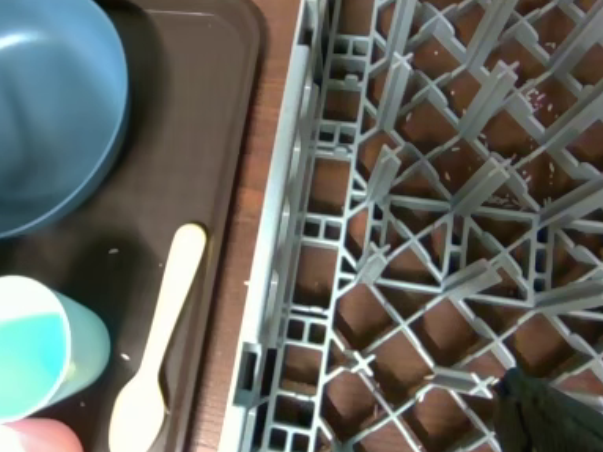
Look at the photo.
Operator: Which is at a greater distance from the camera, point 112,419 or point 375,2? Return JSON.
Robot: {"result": "point 375,2"}
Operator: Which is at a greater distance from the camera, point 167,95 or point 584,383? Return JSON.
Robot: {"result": "point 167,95"}
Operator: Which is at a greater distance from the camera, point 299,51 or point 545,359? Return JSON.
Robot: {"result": "point 545,359"}
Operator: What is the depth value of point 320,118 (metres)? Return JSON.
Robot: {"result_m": 0.357}
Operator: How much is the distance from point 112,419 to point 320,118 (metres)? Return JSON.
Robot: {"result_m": 0.245}
